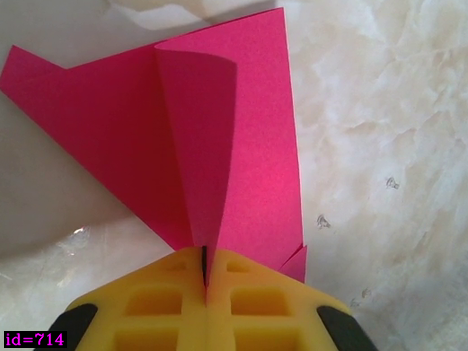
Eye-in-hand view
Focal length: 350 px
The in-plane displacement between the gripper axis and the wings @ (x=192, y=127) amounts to 0.5 centimeters to the left and 2.7 centimeters up.
